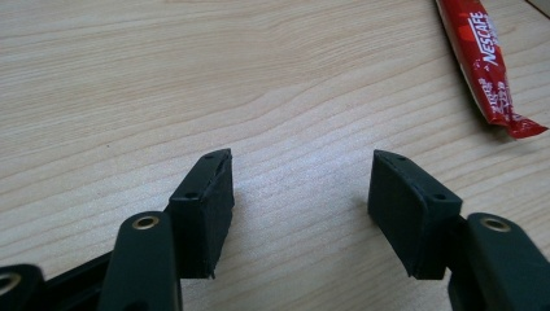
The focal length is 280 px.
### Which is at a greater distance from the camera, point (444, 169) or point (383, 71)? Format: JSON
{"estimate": "point (383, 71)"}

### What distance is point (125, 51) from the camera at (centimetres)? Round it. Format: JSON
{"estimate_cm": 15}

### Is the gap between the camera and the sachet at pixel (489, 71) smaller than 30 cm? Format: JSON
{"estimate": true}

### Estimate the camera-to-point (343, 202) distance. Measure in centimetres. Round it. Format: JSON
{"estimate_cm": 11}

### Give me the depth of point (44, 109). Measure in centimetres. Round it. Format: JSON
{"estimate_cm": 13}

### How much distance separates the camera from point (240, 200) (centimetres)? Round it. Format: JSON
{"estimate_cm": 11}

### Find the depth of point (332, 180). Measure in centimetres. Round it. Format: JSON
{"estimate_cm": 12}

